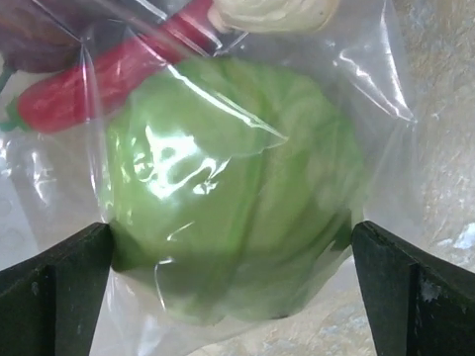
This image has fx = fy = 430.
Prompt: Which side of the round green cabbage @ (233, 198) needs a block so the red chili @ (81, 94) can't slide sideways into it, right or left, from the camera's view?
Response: left

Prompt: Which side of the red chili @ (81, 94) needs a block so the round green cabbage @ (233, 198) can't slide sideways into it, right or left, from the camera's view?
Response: right

